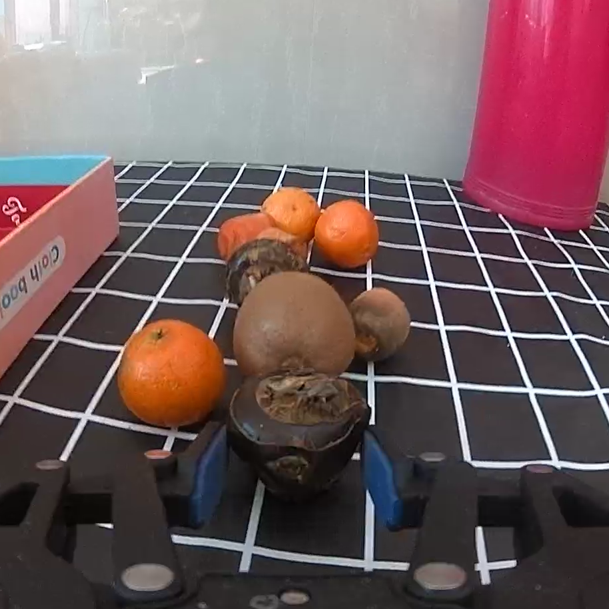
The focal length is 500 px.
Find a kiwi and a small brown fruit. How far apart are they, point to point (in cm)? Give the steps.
Kiwi: pixel (294, 333), depth ~ 18.5 cm
Small brown fruit: pixel (381, 325), depth ~ 21.4 cm
Offset across the image ~ 3.8 cm
Depth offset = 21.4 - 18.5 = 2.9 cm
Straight-line distance = sqrt(offset across the image**2 + depth offset**2) = sqrt(3.8**2 + 2.9**2) = 4.8 cm
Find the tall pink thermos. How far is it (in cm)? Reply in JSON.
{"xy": [564, 45], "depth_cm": 30.6}
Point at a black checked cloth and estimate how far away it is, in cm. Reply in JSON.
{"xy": [608, 345], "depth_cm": 24.4}
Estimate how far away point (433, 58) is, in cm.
42.8
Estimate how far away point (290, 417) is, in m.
0.130
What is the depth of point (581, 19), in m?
0.288
